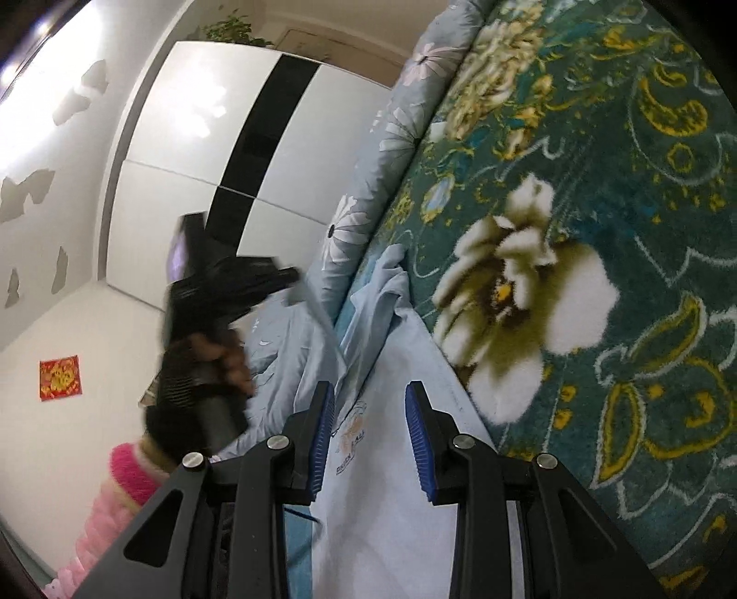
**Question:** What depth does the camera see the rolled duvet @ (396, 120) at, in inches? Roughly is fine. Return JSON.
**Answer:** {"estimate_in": 19}

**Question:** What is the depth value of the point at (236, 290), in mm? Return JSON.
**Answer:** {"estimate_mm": 211}

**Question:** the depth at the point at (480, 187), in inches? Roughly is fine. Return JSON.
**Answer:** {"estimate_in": 9}

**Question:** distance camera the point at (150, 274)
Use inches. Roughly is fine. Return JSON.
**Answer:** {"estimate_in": 69}

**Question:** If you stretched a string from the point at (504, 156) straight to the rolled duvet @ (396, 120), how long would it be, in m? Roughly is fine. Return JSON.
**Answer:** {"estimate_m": 0.38}

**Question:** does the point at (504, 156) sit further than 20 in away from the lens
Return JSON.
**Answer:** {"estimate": false}

